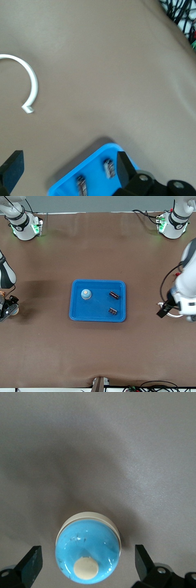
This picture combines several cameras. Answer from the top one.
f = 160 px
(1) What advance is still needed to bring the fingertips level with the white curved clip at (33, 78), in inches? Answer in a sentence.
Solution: The approach depth from the fingertips to the white curved clip at (33, 78) is about 10.5 inches.
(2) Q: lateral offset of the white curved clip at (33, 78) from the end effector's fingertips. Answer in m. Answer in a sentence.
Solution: Compared with the fingertips, the white curved clip at (33, 78) sits off to the side by 0.115 meters left.
